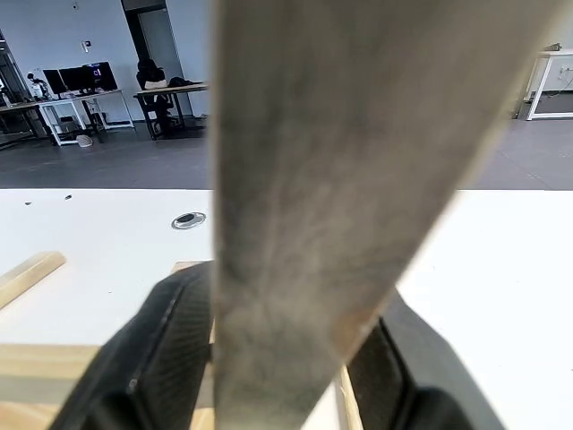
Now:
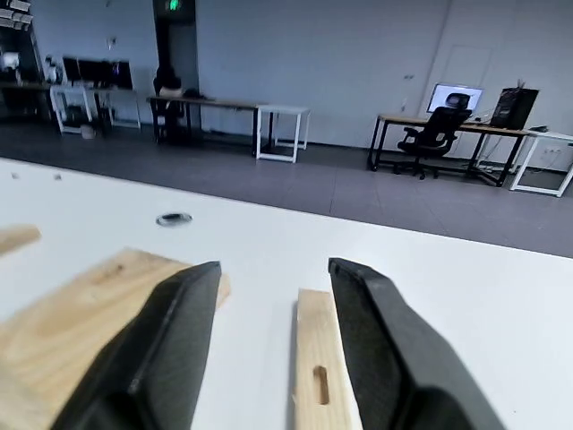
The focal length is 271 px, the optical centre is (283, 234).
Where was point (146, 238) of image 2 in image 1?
[166, 245]
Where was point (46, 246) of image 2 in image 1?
[73, 270]
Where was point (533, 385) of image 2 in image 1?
out of view
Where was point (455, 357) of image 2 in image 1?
on the gripper
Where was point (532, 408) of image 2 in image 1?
out of view
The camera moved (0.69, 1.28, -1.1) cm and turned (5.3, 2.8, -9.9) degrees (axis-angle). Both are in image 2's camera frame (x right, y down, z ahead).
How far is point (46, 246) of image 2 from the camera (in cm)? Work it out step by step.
In image 1: (73, 270)
Lens distortion: small
With the camera's turn undone = (73, 270) rotated by (-5.3, -2.8, 9.9) degrees = (43, 258)
Shift in y = 258 - 246 = 12 px
Pixels from centre = 258 - 234 = 24 px
Depth = (focal length · move down - pixels from centre · move ahead) / shift = (271 · 1.28 - 24 · (-1.1)) / 12 = (346.88 - (-26.4)) / 12 = 373.28 / 12 = 31.1 cm
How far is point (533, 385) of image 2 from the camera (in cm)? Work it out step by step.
In image 1: out of view, so can't triangulate
Depth ≈ 20.7 cm
